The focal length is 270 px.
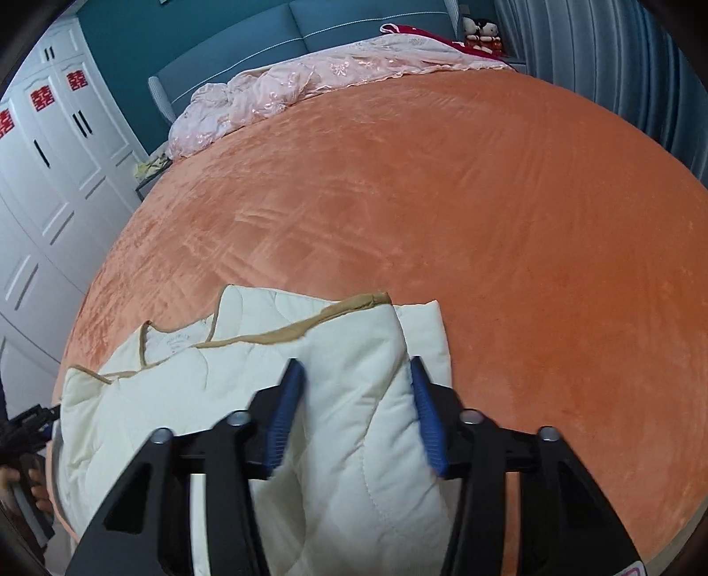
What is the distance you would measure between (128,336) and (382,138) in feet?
1.889

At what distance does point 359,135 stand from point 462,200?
1.030 feet

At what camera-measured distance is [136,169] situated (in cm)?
132.8

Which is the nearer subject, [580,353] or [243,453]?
[243,453]

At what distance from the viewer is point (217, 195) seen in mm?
521

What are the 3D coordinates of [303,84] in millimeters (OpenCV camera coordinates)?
(-217, -915, 894)

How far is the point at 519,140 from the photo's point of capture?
0.359m

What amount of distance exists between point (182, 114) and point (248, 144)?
89.0 centimetres

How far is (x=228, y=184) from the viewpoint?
543 millimetres

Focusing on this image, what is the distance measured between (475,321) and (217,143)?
4.009 ft

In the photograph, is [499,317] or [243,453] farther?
[499,317]

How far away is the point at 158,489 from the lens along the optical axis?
0.139ft

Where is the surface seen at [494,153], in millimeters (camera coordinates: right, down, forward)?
(219, -226, 345)

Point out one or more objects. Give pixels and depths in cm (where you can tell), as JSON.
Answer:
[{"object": "vest", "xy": [221, 376]}, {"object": "pink blanket", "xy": [287, 84], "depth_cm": 89.5}, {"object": "blue headboard", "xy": [309, 26]}]

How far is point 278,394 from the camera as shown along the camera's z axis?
0.306 feet

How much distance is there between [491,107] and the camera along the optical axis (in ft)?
1.543

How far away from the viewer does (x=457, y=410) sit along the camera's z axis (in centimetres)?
8.4
